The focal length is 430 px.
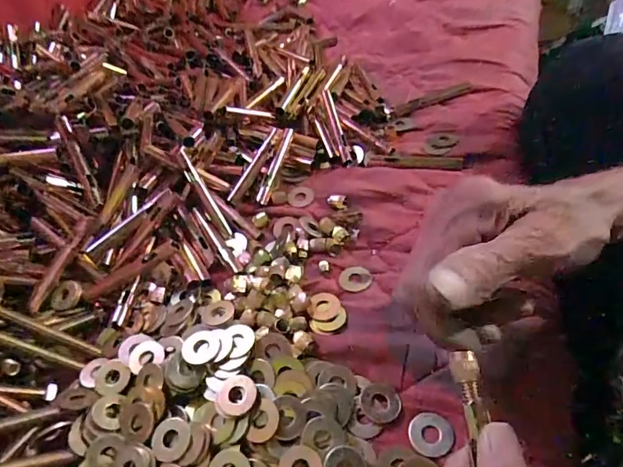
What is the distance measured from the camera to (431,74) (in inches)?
18.64

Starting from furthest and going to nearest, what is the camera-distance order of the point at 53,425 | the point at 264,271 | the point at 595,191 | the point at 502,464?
the point at 264,271 → the point at 53,425 → the point at 595,191 → the point at 502,464

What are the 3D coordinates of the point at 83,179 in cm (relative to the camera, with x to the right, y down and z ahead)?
(-19.5, -4.6, 36.6)

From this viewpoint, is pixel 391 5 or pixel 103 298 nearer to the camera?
pixel 103 298

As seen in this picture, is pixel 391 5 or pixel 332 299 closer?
pixel 332 299

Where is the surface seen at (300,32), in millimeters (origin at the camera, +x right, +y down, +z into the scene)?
(-15, -265, 572)

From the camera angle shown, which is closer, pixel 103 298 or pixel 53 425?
pixel 53 425

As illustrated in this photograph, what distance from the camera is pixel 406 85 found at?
471 millimetres

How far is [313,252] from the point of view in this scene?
1.146ft

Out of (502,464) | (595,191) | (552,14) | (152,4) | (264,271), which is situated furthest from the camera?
(552,14)

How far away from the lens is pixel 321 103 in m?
0.428

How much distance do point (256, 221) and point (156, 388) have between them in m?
0.155

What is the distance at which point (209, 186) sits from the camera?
38.9 centimetres

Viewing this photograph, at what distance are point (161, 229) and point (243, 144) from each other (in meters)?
0.117

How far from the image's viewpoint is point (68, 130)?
0.366m

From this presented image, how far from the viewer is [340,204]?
1.221ft

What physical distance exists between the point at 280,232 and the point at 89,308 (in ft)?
0.542

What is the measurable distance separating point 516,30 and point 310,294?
42.4 cm

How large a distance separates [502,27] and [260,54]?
0.291 m

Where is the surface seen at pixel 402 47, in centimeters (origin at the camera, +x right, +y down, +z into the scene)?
(10.8, -22.3, 52.1)

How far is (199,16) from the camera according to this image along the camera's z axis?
2.107 ft

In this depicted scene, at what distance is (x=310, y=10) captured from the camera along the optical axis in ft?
2.007

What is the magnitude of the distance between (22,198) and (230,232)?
0.178 meters
